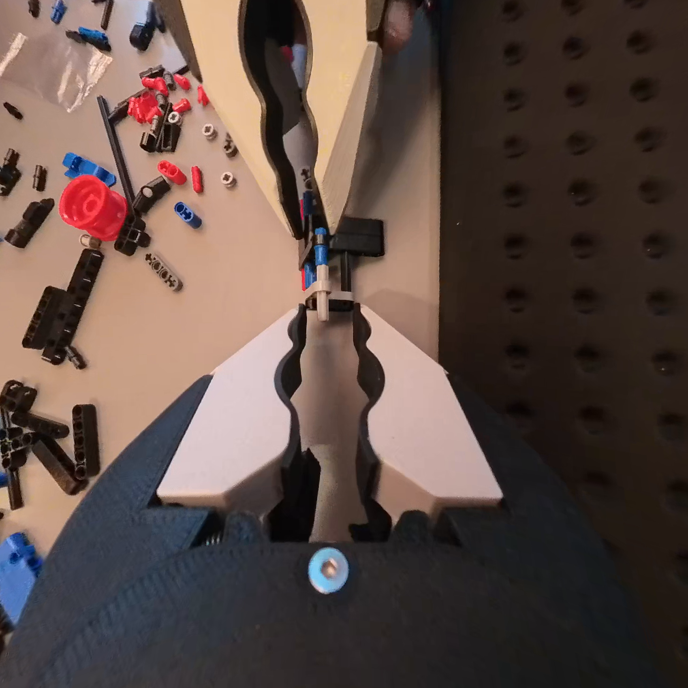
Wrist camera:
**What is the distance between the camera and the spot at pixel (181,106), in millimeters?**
191 millimeters.

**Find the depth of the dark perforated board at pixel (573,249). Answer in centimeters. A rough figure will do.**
13 centimeters.

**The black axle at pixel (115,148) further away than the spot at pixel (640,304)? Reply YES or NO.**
YES.

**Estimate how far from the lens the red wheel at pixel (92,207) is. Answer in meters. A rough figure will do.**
0.18 meters.

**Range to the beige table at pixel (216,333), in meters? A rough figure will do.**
0.17 meters.

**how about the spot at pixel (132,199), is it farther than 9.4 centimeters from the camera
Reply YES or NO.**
YES.

